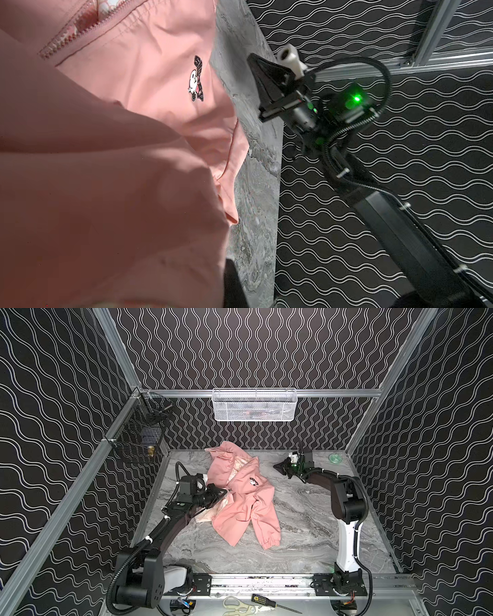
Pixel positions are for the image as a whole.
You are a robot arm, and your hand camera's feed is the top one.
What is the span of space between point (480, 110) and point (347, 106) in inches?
22.87

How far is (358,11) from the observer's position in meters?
0.60

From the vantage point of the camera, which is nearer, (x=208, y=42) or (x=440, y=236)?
(x=208, y=42)

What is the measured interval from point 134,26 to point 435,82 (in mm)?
891

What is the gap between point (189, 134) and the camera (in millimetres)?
272

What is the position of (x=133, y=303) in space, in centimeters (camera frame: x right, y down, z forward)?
(-3.3, 4.0, 6.5)

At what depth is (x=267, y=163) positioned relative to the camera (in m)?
0.70

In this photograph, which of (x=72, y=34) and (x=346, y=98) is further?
(x=346, y=98)

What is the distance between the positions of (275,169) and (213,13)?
0.56m

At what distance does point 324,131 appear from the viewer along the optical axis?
410 millimetres

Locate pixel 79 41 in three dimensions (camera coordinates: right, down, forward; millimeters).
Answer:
(-118, -75, 143)

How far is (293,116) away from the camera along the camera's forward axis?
1.291 feet

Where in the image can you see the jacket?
[37, 170]

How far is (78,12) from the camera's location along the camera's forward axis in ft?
0.48

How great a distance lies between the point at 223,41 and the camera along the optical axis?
42.2 centimetres

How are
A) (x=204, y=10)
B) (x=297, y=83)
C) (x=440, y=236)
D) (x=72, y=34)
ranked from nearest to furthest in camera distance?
(x=72, y=34) → (x=204, y=10) → (x=297, y=83) → (x=440, y=236)

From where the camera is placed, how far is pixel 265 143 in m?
0.67
